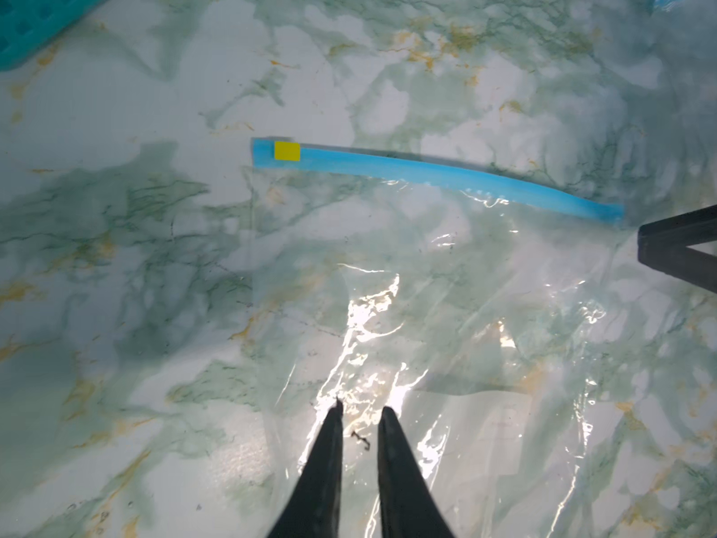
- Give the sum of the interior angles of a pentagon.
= 540 degrees
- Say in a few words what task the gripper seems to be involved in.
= Handling a clear zipper bag
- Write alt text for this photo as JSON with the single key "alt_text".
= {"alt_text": "A clear plastic bag with a blue zipper strip lies on a marbled surface, with dark gripper tips at the edges of the view."}
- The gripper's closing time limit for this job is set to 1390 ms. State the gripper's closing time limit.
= 1390 ms
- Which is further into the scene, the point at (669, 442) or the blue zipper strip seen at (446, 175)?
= point at (669, 442)
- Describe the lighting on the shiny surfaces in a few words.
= Bright glare and reflections
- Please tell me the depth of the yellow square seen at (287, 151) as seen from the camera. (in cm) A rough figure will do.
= 17
